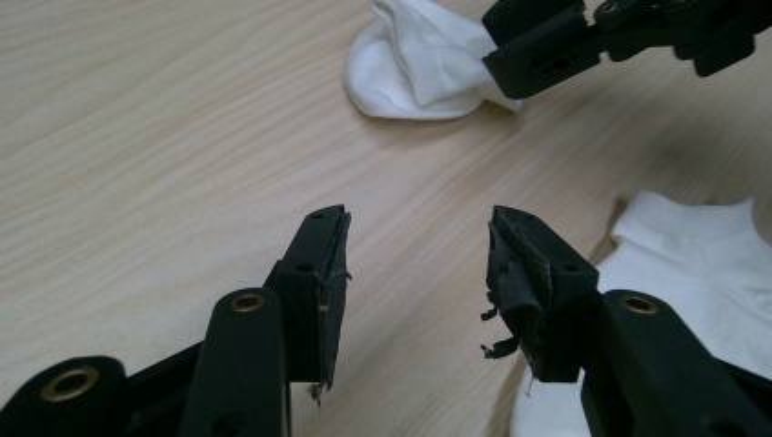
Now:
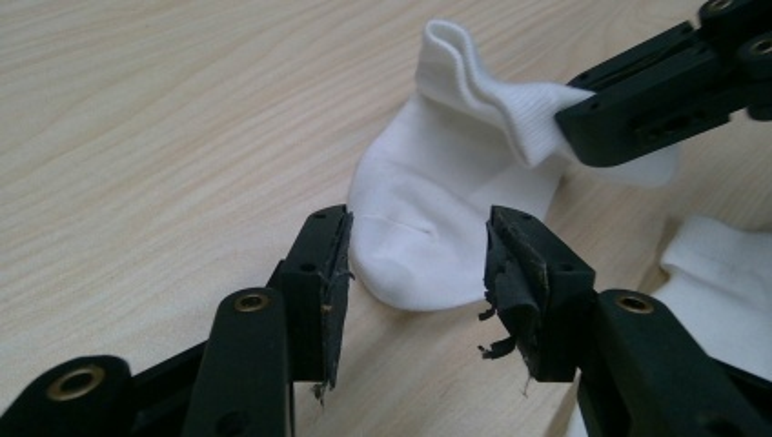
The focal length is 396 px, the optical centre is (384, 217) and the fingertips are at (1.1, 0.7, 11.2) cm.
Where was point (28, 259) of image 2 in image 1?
[8, 236]
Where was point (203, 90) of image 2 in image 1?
[179, 77]
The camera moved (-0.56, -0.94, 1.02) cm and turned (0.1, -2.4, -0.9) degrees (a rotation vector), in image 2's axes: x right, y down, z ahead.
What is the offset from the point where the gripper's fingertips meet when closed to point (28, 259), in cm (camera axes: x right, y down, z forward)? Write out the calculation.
Same point in image 1: (8, 236)
Lens distortion: small
Corrected for the turn = (8, 236) rotated by (-0.1, 2.4, 0.9) degrees = (38, 230)
Parallax in y = 230 - 259 = -29 px
Pixels from centre = 230 - 217 = 13 px
Depth = (focal length * move down - pixels from centre * move ahead) / parallax = (396 * (-0.94) - 13 * 1.02) / (-29) = (-372.24 - 13.26) / (-29) = -385.5 / (-29) = 13.3 cm
Right of the camera = (x - centre x) * depth / focal length = (28 - 384) * 13.3 / 396 = -12.0 cm
Down from the camera = (y - centre y) * depth / focal length = (259 - 217) * 13.3 / 396 = 1.4 cm
Offset = (right, down, depth) - fingertips = (-12.0, 1.4, 13.3) - (1.1, 0.7, 11.2) = (-13.1, 0.7, 2.1) cm
Would the fingertips close on that exact spot? no
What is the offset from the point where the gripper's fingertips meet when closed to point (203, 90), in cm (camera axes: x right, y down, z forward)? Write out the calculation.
Same point in image 1: (179, 77)
Lens distortion: small
Corrected for the turn = (179, 77) rotated by (-0.1, 2.4, 0.9) degrees = (202, 78)
Parallax in y = 78 - 90 = -12 px
Pixels from centre = 78 - 217 = -139 px
Depth = (focal length * move down - pixels from centre * move ahead) / parallax = (396 * (-0.94) - (-139) * 1.02) / (-12) = (-372.24 - (-141.78)) / (-12) = -230.46 / (-12) = 19.2 cm
Right of the camera ≈ -8.9 cm
Down from the camera ≈ -6.3 cm
Offset = (right, down, depth) - fingertips = (-8.9, -6.3, 19.2) - (1.1, 0.7, 11.2) = (-10.0, -7.0, 8.0) cm
Would the fingertips close on that exact spot? no
